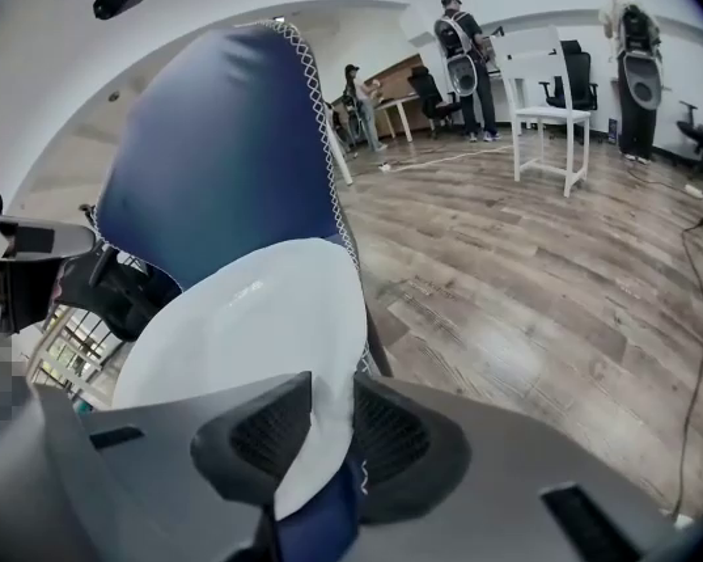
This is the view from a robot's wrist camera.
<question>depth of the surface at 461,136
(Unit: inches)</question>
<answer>~81.8 inches</answer>
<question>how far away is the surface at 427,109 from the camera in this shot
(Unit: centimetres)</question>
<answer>~220.8 centimetres</answer>
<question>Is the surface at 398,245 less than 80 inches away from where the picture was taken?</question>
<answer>yes</answer>
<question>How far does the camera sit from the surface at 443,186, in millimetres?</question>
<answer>~1195 millimetres</answer>
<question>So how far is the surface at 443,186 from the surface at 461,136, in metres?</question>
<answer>~1.747 metres</answer>
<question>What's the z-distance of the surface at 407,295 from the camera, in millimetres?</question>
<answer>~692 millimetres</answer>
